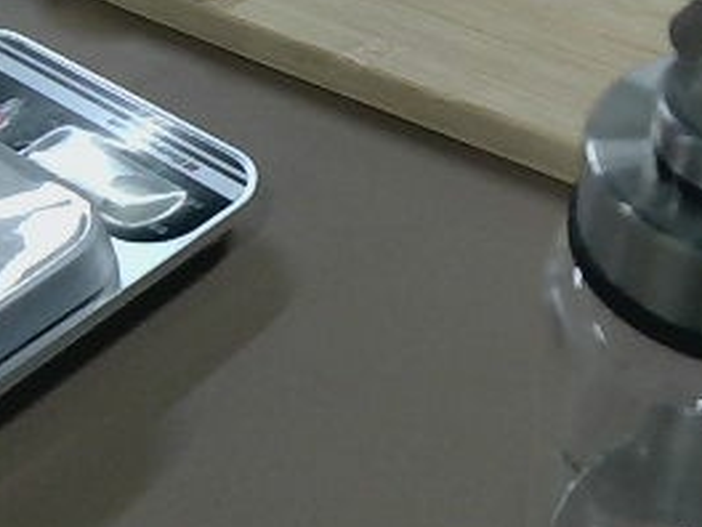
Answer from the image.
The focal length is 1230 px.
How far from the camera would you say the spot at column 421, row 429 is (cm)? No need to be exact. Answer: 34 centimeters
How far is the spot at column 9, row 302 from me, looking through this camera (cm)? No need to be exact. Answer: 33 centimeters
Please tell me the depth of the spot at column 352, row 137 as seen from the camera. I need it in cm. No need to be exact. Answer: 43 centimeters
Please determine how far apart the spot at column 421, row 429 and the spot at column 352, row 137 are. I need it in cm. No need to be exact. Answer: 13 centimeters
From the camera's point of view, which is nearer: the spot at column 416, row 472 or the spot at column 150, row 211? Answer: the spot at column 416, row 472
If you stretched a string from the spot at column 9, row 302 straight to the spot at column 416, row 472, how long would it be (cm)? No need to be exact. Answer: 11 centimeters
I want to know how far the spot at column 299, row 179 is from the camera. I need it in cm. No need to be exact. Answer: 42 centimeters
